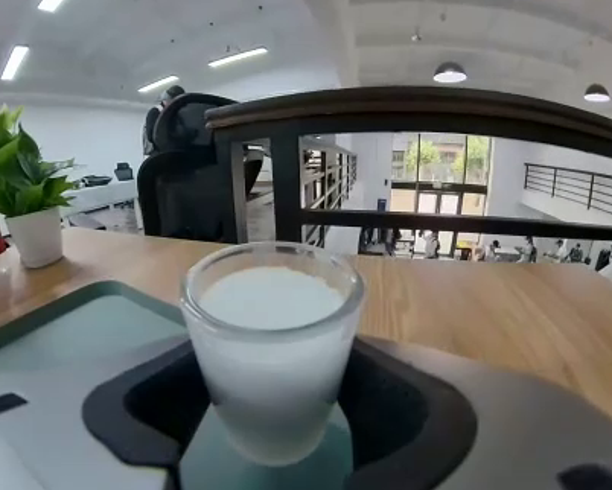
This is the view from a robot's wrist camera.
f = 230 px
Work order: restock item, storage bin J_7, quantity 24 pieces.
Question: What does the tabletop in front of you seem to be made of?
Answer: It seems to be made of light-coloured wood.

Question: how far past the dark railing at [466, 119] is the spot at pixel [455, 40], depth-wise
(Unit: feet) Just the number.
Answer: 10.3

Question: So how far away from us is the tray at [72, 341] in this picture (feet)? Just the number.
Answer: 0.5

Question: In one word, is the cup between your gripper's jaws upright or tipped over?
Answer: Upright

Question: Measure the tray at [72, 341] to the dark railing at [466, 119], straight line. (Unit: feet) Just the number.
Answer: 2.1

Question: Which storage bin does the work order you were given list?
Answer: Bin J_7

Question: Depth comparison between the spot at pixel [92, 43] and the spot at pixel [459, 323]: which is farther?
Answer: spot at pixel [92, 43]

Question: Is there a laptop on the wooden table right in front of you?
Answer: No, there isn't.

